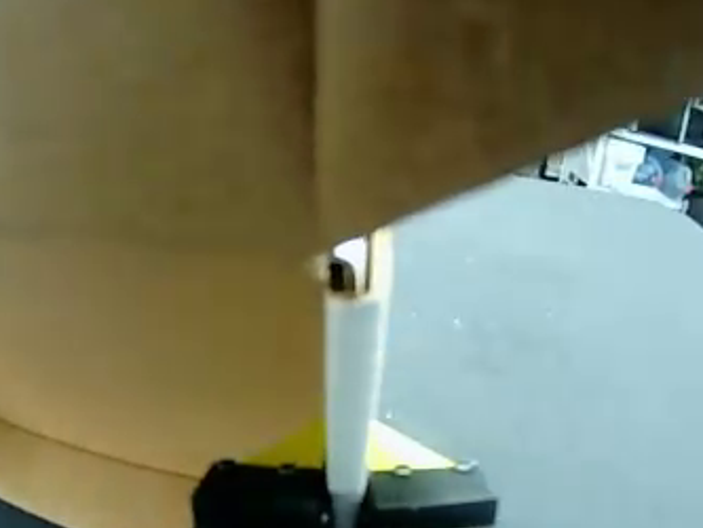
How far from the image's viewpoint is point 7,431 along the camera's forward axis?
14.8 centimetres

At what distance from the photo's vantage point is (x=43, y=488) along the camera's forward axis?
0.13m

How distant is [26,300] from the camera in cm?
9.9

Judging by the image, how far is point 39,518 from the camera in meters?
0.12

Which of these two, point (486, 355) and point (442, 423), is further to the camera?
point (486, 355)

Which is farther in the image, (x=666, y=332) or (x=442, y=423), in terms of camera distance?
(x=666, y=332)

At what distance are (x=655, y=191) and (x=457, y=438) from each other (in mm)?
3173

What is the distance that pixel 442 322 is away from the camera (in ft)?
0.88

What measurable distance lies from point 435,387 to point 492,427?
0.122 feet

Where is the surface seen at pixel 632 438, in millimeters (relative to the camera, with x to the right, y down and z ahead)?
(147, 92, 184)

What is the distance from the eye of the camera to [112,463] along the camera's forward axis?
14.9 cm

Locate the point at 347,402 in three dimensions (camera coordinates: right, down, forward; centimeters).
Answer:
(-0.1, 2.1, 6.4)

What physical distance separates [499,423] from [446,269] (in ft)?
0.49

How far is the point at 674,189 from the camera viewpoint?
247.4 centimetres

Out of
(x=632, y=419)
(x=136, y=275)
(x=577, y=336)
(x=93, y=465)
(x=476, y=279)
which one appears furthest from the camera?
(x=476, y=279)

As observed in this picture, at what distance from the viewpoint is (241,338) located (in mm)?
101

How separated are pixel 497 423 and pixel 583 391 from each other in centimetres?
6.2

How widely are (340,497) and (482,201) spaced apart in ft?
1.40

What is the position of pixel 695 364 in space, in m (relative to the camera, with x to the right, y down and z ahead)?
(0.238, 0.071, 0.232)

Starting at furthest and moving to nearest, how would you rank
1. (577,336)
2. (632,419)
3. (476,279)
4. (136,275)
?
(476,279) > (577,336) > (632,419) > (136,275)

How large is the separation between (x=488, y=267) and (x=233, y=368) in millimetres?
267

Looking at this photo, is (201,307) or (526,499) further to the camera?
(526,499)

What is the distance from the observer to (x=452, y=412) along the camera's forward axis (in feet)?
0.67
